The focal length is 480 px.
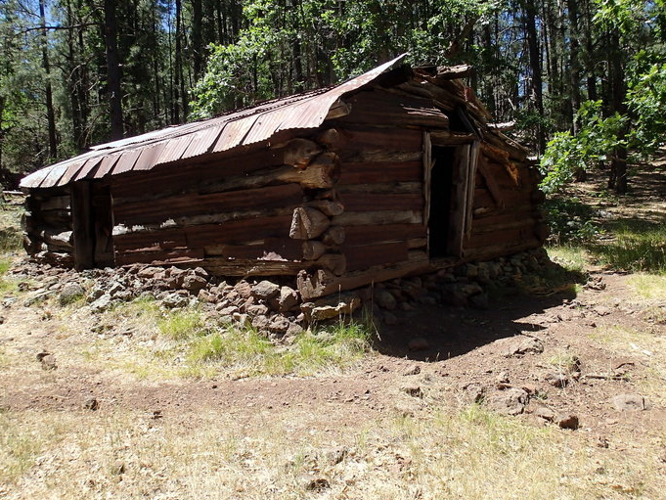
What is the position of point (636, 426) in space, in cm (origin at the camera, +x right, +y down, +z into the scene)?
(227, 132, 362)

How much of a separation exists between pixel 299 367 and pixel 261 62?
13.7m

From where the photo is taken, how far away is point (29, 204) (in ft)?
34.2

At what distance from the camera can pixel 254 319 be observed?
19.0 feet

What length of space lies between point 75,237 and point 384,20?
980 centimetres

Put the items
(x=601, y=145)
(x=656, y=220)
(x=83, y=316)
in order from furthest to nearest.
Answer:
(x=656, y=220) > (x=601, y=145) > (x=83, y=316)

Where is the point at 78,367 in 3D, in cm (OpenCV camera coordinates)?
(-277, 128, 536)

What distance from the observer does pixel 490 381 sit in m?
4.47

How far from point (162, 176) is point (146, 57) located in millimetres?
15266

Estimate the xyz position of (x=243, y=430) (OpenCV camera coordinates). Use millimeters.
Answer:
(-696, 1392, 3801)

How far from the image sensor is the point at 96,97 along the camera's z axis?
24752 millimetres

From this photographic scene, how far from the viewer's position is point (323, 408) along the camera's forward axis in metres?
4.19

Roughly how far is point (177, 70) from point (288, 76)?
8.29 metres

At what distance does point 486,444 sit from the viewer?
3402mm

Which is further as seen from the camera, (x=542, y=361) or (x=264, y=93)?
(x=264, y=93)

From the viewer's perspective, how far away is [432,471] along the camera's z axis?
3131mm

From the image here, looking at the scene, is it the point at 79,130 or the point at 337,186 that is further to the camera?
the point at 79,130

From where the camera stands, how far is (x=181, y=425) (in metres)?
3.91

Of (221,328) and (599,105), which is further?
(599,105)

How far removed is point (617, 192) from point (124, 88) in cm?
2014

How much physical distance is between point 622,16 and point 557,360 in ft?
23.1

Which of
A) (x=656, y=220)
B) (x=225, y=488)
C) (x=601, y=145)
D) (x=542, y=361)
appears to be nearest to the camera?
(x=225, y=488)

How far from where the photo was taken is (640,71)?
929 cm
